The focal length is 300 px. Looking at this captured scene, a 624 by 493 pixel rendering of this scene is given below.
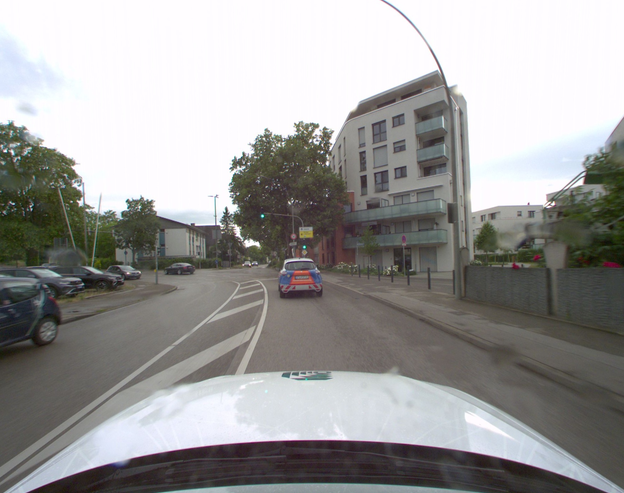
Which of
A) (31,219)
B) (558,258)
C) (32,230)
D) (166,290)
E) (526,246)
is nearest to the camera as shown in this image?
(558,258)

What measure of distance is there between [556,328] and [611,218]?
4002 mm

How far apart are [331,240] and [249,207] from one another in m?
12.1

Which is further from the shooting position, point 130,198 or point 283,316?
point 130,198

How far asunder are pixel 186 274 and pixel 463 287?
32893mm

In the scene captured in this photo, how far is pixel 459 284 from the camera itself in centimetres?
943

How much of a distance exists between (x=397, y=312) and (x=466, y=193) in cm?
3504

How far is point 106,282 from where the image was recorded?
1731cm

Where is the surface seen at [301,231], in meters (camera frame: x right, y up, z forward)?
(-1.01, 1.31, 28.31)

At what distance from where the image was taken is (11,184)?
1215 inches

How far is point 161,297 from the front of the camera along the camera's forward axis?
1472 centimetres

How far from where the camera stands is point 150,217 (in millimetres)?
53146

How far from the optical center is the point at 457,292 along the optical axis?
31.1 feet

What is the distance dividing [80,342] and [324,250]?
39.0m

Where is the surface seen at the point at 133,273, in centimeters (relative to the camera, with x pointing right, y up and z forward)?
(-1858, -282, 3085)

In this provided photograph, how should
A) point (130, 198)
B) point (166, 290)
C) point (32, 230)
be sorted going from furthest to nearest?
point (130, 198), point (32, 230), point (166, 290)

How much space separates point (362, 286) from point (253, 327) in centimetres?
891

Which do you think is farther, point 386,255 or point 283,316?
point 386,255

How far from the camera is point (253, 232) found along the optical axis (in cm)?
5948

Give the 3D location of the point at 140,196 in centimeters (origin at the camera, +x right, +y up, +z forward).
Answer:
(-2937, 834, 5107)

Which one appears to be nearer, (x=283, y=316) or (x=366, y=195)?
(x=283, y=316)

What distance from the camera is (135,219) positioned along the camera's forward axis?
5001cm

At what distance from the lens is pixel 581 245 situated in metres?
7.79
